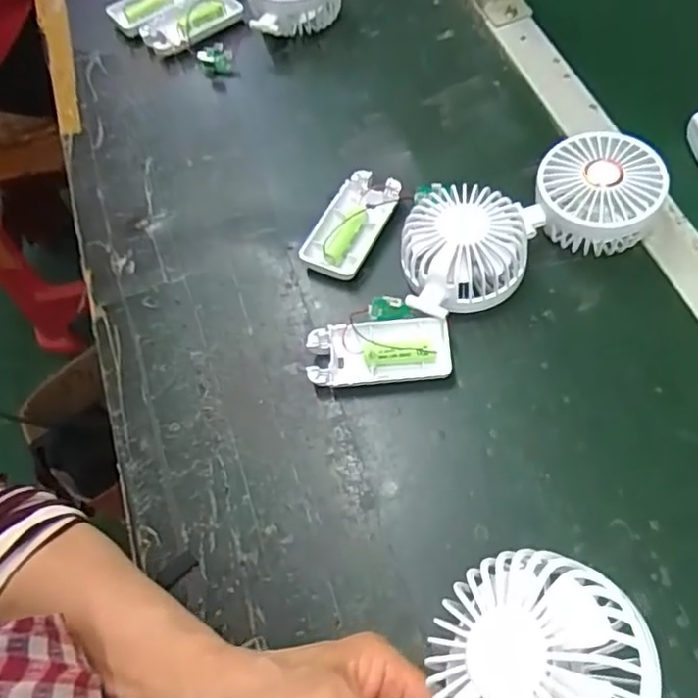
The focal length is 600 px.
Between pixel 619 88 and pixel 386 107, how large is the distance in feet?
1.768

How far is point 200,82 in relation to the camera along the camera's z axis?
59.7 cm

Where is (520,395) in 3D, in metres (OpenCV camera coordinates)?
(0.115, 0.032, 0.384)

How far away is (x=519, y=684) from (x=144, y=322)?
0.358 metres

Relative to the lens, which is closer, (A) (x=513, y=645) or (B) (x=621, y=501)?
(A) (x=513, y=645)

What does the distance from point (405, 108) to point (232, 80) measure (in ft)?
0.558

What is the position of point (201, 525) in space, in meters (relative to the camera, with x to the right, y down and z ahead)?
(-0.089, 0.111, 0.373)

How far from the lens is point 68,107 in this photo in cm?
56.9

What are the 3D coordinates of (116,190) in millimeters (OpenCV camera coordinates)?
(-182, -123, 519)

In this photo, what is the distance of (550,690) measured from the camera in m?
0.196

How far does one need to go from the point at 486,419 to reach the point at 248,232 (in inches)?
9.51

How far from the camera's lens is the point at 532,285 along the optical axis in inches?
16.61

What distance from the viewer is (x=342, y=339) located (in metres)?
0.415

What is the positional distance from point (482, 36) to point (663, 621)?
513 millimetres

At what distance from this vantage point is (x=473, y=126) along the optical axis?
0.518m

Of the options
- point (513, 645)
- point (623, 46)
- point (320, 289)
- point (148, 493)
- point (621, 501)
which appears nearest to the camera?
point (513, 645)

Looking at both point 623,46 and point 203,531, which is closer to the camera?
point 203,531

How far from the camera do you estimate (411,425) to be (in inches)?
15.19

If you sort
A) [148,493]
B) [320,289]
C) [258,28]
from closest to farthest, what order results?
[148,493] < [320,289] < [258,28]

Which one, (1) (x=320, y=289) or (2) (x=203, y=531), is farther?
(1) (x=320, y=289)

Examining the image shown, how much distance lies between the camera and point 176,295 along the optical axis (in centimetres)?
46.1

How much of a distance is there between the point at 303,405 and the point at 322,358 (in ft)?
0.118

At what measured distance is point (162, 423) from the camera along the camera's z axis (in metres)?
0.413
